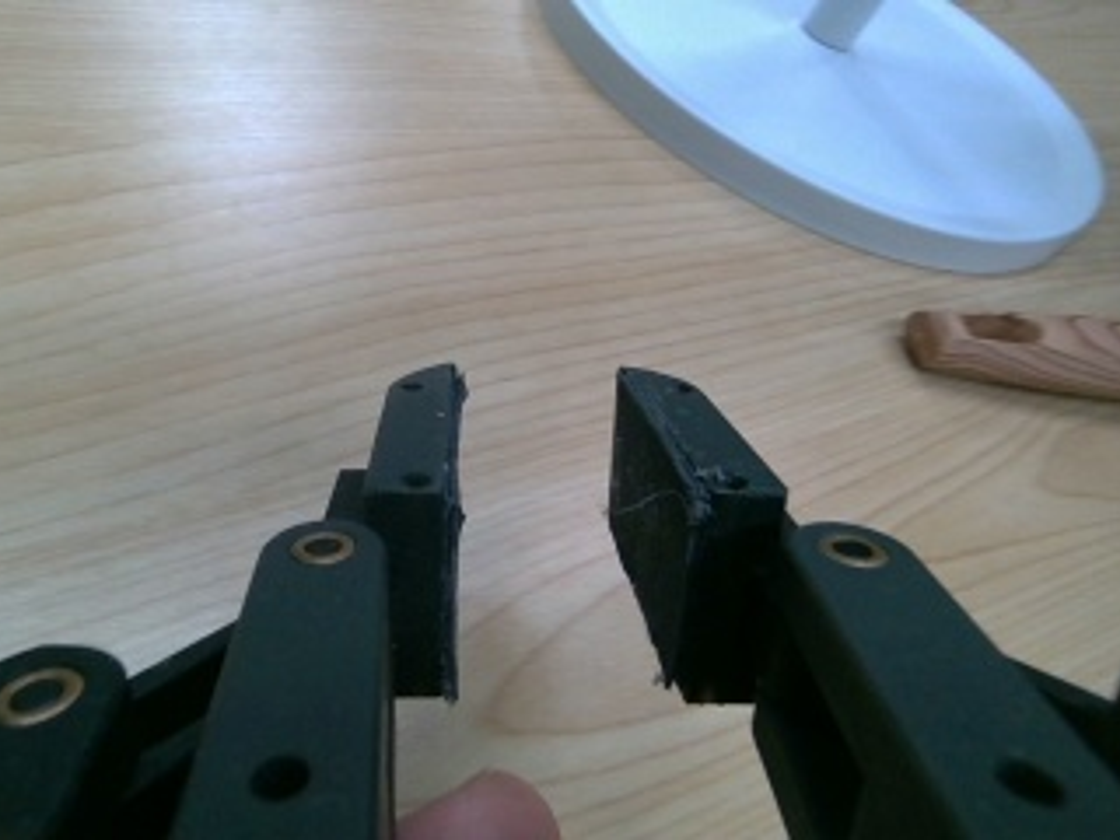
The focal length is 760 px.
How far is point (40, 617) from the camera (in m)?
0.102
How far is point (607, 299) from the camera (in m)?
0.169
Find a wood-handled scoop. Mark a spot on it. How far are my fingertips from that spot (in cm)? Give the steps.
Where the fingertips would meet: pixel (530, 433), depth ≈ 11.2 cm
Wood-handled scoop: pixel (1065, 355), depth ≈ 18.1 cm
Forward = object depth - fingertip depth = 18.1 - 11.2 = 6.9 cm
Right of the fingertips ≈ 13.5 cm
Down from the fingertips ≈ -1.8 cm
Distance = √(forward² + right² + down²) = √(6.9² + 13.5² + (-1.8)²) = 15.3 cm
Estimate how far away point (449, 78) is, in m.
0.203
